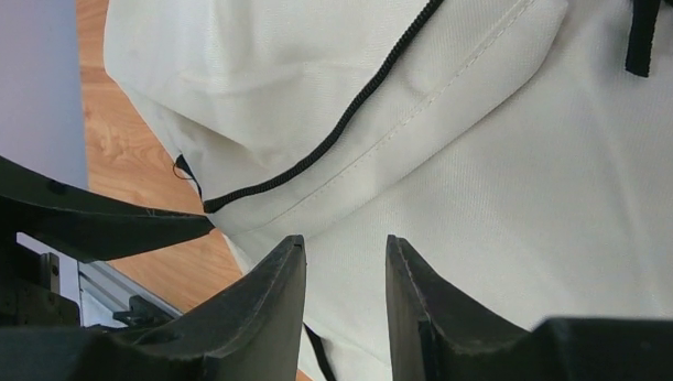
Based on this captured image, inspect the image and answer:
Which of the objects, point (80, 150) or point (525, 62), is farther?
point (80, 150)

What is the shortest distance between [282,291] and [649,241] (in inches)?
5.65

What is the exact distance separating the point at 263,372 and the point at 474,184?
0.128 m

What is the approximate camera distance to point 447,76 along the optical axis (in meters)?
0.166

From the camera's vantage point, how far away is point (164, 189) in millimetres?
506

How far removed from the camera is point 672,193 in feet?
0.526

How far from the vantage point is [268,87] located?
20.9 cm

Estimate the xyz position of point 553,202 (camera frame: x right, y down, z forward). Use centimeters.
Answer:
(8.4, 0.4, 18.1)

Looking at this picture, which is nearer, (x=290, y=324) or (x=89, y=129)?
(x=290, y=324)

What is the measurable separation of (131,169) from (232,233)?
1.177ft

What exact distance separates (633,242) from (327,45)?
5.43 inches

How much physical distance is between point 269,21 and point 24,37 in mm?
584

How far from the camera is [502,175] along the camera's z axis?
180 mm

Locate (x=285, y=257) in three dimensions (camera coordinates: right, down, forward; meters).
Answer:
(-0.013, 0.017, 0.120)

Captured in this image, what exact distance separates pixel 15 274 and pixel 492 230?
0.674 ft

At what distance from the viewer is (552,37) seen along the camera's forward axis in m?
0.156

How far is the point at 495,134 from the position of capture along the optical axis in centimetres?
17.3

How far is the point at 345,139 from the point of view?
193 mm

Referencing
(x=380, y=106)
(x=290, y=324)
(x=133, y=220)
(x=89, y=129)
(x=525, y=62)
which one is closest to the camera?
(x=290, y=324)

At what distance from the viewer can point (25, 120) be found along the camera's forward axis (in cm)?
64.1

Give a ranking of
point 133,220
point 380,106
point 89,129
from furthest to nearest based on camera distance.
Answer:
point 89,129 > point 133,220 > point 380,106

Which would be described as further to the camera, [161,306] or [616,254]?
[161,306]

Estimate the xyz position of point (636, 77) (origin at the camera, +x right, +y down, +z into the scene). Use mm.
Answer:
(100, -38, 155)
